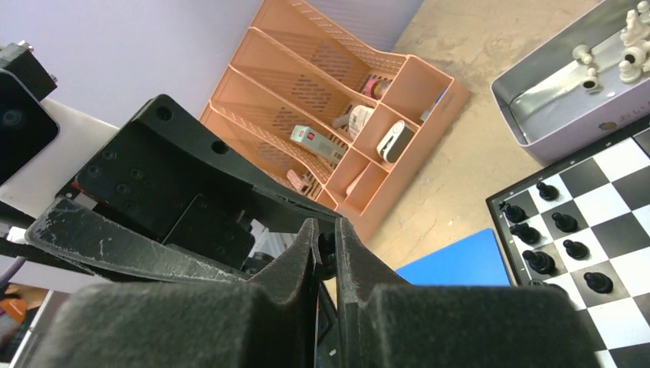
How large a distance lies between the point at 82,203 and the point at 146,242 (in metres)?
0.04

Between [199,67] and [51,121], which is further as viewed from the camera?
[199,67]

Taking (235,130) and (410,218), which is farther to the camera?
(235,130)

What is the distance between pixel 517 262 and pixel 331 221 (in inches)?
10.11

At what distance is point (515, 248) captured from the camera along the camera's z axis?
0.34m

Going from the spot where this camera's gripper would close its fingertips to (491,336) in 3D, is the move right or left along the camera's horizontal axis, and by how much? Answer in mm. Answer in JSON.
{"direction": "right", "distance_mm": 16}

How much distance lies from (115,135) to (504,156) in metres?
0.40

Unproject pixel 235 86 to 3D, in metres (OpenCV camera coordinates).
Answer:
(-0.191, -0.206, 0.662)

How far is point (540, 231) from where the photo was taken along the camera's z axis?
323 mm

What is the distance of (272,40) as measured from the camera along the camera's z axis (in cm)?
61.4

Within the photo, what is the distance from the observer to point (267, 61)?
662mm

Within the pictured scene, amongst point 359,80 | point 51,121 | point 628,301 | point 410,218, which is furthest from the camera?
point 359,80

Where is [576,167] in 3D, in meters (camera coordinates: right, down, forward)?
(0.239, -0.021, 0.320)

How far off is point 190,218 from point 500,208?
0.32 meters

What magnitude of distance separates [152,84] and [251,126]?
0.652 feet

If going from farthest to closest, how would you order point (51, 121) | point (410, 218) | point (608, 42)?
1. point (410, 218)
2. point (608, 42)
3. point (51, 121)

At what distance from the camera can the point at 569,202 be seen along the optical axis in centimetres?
31.3

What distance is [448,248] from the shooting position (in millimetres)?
415

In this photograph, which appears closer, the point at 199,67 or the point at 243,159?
the point at 243,159

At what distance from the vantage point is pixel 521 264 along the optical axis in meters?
0.33

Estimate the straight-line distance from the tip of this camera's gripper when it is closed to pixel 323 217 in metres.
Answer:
0.01

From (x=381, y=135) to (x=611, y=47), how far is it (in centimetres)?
29.0

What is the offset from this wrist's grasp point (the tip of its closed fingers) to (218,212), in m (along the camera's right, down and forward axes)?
(-0.065, -0.001, 0.047)

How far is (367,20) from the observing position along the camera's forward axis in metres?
0.71

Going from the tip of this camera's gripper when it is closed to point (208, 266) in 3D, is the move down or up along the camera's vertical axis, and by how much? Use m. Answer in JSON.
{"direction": "down", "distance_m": 0.018}

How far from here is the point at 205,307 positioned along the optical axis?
32 millimetres

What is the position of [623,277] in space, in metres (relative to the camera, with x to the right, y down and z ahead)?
(0.232, 0.070, 0.261)
